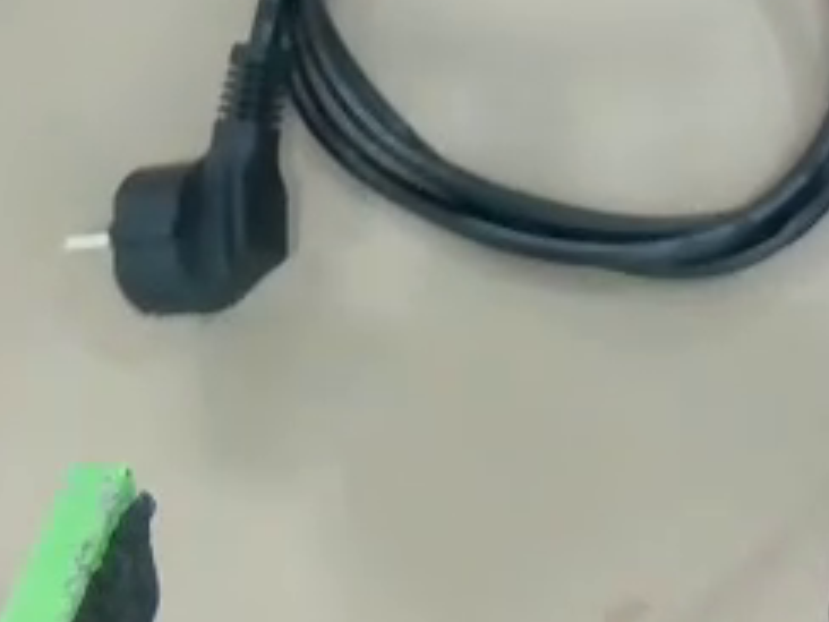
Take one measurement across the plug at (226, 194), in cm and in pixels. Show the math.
Physical span: about 5.4 cm
Edges: (131, 304), (278, 135)
Apparent span = sqrt((278 - 131)^2 + (304 - 135)^2) = 224 px
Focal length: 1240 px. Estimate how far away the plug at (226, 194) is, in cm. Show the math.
Depth = focal length * physical span / apparent span = 1240 * 5.4 / 224 = 29.9 cm
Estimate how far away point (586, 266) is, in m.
0.313
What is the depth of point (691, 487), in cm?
31.2
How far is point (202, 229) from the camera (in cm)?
28.4
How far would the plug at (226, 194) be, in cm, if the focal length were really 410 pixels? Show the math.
Depth = focal length * physical span / apparent span = 410 * 5.4 / 224 = 9.9 cm
